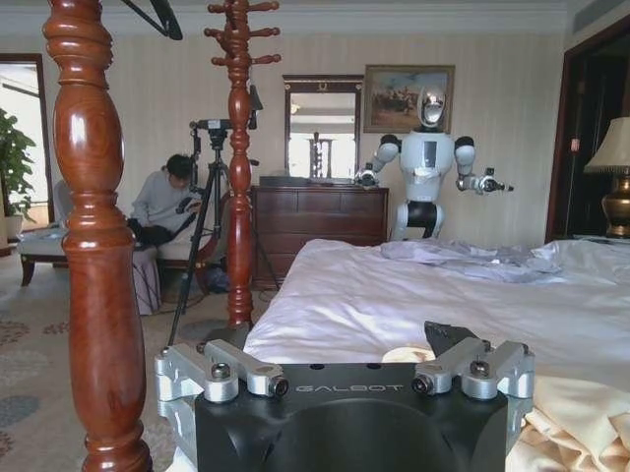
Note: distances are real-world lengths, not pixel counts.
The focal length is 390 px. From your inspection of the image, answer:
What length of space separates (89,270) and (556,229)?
3961 mm

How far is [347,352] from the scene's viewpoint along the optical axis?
64.9 centimetres

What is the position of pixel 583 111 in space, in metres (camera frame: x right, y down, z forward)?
(2.323, -1.135, 3.354)

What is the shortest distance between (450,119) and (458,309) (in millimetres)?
3187

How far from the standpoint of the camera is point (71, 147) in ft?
1.597

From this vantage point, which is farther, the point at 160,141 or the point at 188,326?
the point at 160,141

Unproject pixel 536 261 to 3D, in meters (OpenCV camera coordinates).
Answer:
(0.713, 0.064, 1.249)

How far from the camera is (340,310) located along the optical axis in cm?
84.9

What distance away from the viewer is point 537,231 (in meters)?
3.676

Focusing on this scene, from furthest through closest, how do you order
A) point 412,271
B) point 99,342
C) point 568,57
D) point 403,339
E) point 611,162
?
point 568,57, point 611,162, point 412,271, point 403,339, point 99,342

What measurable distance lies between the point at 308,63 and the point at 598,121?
2599 mm

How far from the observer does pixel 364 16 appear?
3489 millimetres

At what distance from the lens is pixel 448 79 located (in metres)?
3.520

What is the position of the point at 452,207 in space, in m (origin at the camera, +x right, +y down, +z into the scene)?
(1.297, -0.321, 3.710)

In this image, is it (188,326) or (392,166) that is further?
(392,166)

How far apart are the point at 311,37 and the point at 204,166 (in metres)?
1.567

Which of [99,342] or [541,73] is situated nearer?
[99,342]

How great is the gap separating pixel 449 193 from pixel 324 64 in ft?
5.515

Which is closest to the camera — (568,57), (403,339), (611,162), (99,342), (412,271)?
(99,342)

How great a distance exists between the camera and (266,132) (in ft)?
11.999

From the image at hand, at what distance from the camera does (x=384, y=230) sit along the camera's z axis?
10.844ft

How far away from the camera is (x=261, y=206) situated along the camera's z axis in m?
3.287

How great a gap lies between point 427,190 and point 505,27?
92.57 inches
